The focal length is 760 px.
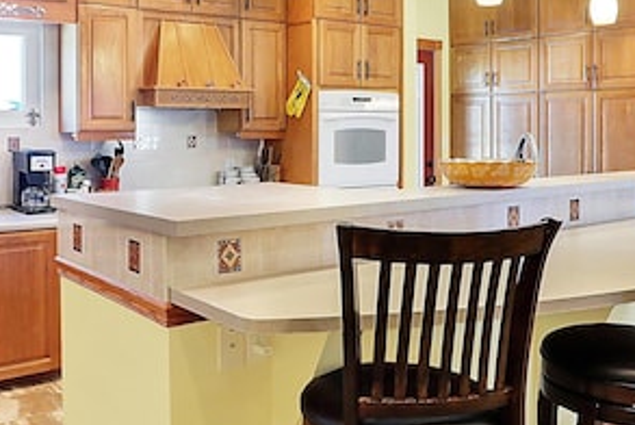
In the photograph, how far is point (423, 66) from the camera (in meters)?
6.96

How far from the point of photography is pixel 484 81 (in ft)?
21.5

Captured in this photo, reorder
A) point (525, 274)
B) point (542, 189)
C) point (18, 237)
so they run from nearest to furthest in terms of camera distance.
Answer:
point (525, 274)
point (542, 189)
point (18, 237)

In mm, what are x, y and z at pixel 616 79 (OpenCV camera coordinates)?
(2153, -973, 5584)

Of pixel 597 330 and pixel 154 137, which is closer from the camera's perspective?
pixel 597 330

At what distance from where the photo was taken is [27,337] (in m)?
3.81

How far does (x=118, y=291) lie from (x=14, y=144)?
8.16ft

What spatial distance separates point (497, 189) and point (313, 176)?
214 cm

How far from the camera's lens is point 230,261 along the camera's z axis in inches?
79.3

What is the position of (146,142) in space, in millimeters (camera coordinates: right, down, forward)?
(-1054, -436, 4619)

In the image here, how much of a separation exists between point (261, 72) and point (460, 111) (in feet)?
8.42

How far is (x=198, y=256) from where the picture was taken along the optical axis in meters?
1.94

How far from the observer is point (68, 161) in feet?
14.4

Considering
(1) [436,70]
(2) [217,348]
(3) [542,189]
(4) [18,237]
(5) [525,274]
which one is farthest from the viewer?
(1) [436,70]

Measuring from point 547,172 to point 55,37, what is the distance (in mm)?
3928

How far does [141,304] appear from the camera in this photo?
1.98 m

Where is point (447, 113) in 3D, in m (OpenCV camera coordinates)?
(1.16, -0.89, 6.87)

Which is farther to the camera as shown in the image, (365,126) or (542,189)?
(365,126)

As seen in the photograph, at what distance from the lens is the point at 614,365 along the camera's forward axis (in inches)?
80.9

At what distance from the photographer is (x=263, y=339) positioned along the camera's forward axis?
2.07 meters

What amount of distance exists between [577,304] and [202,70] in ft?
9.87

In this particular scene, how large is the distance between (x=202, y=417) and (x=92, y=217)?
668mm

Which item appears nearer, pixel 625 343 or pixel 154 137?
pixel 625 343
